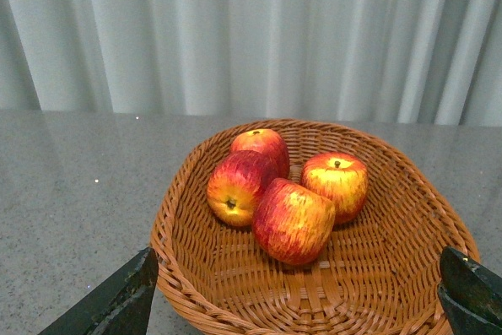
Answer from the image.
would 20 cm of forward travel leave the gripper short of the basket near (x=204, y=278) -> No.
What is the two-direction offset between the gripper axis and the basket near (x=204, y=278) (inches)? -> left 2.1; down 5.0
